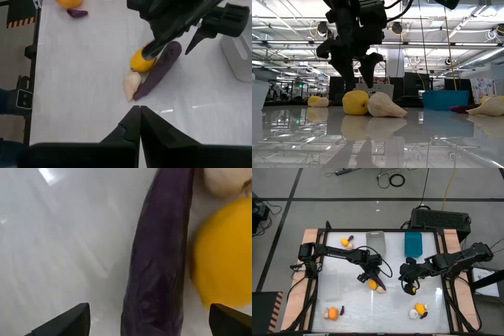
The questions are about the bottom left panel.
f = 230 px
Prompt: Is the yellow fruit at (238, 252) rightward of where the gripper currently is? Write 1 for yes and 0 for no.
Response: 1

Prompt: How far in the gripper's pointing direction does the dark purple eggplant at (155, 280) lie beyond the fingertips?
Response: Approximately 28 millimeters.

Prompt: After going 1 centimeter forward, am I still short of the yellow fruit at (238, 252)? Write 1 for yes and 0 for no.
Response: 1

